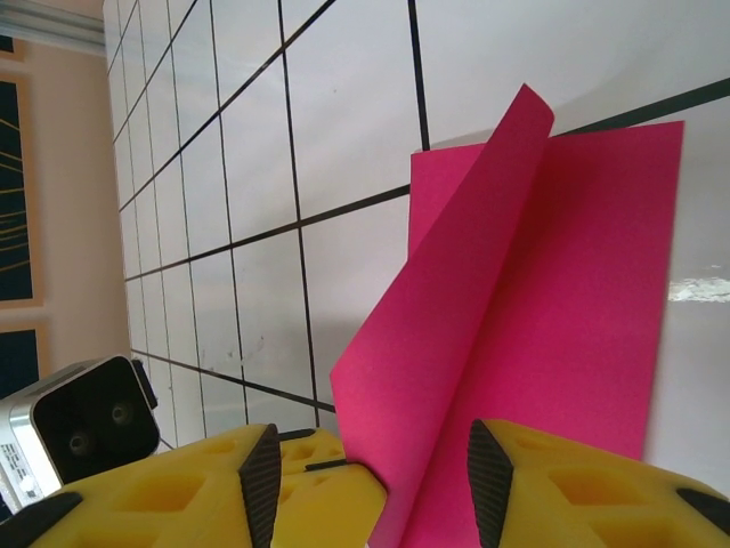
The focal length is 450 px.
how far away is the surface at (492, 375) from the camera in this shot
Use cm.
15.1 centimeters
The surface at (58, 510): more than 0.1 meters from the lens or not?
no
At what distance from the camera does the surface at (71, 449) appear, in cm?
14.9 centimeters
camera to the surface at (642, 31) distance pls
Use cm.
11.2 centimeters
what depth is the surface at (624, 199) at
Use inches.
4.6 inches
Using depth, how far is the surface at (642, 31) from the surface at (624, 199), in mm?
42 millimeters
